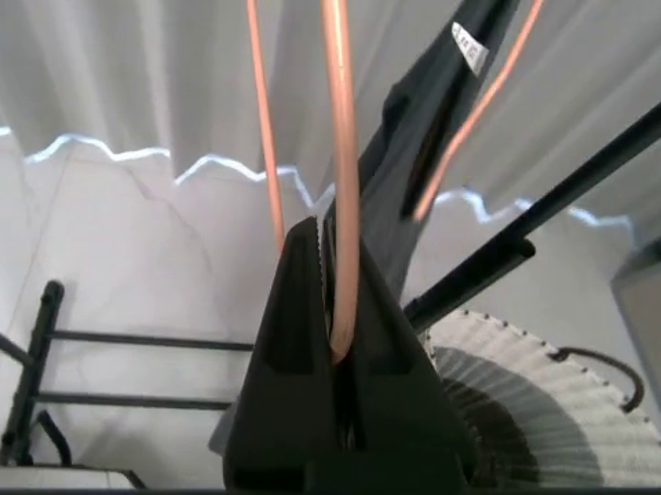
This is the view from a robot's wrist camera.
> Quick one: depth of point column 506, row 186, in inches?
56.8
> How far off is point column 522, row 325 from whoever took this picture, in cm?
136.5
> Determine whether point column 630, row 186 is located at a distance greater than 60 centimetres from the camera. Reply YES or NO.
YES
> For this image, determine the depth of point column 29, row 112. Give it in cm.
106.9
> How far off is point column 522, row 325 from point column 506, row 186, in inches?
16.8
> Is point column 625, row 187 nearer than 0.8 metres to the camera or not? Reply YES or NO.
NO
